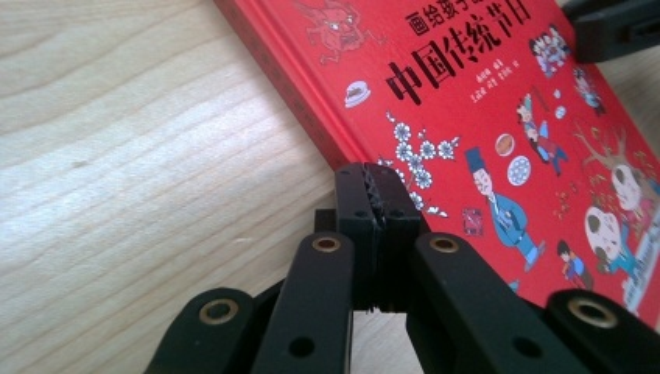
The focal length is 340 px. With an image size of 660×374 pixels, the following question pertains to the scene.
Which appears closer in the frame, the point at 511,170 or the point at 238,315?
the point at 238,315

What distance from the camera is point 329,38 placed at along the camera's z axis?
0.114 meters

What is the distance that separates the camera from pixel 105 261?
83 millimetres

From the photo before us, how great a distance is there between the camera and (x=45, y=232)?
0.259 ft

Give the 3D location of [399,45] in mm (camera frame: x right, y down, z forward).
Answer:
(26, -53, 126)

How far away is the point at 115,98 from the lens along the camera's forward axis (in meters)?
0.092

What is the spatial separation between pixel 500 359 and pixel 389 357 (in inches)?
2.83

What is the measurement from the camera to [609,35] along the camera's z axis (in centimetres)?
16.3

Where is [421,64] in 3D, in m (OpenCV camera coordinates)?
(0.035, -0.047, 0.129)

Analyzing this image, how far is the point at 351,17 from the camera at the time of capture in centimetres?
12.0

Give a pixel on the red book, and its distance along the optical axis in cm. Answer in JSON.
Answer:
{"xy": [483, 133], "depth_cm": 13.5}

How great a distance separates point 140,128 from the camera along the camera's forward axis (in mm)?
93

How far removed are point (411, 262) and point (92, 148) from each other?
8.4cm

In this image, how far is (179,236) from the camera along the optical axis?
0.091 m

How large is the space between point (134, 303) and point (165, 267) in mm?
11

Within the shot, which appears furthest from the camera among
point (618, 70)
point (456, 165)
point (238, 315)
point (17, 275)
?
point (618, 70)

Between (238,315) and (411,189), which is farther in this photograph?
(411,189)

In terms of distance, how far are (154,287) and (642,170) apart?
23.8cm
